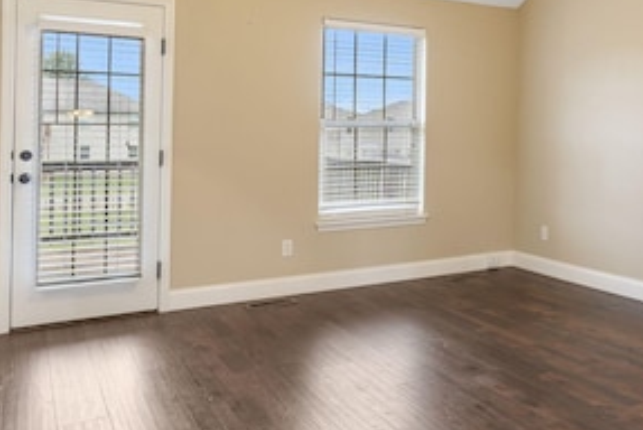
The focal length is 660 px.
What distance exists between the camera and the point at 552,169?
18.6 ft

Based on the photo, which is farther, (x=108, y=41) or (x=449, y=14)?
(x=449, y=14)

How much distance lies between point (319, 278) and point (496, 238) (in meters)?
1.82

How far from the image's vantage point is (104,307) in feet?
16.4

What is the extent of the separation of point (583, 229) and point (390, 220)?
1657mm

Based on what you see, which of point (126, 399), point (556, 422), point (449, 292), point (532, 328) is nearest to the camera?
point (556, 422)

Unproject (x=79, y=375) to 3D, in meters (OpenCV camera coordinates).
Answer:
(-1.22, 0.82, 3.95)

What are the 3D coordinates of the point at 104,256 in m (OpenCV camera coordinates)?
(-1.40, 0.25, 4.93)

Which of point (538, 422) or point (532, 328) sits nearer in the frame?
point (538, 422)

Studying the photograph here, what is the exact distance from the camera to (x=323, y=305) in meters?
5.09

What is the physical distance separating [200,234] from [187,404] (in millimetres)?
1839

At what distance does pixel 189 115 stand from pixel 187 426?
2436mm

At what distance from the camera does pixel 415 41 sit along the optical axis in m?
5.69

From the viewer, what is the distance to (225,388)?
3617 millimetres

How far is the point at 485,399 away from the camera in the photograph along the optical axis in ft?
10.7

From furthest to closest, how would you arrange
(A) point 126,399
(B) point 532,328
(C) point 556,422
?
(B) point 532,328 → (A) point 126,399 → (C) point 556,422

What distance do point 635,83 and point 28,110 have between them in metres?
4.29

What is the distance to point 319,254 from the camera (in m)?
5.49

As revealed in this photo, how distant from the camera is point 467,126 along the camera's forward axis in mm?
5908

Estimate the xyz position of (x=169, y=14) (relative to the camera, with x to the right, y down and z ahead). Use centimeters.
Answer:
(-103, -143, 484)

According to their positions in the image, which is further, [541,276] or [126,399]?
[541,276]

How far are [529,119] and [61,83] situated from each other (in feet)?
12.5

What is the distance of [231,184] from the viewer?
16.9ft
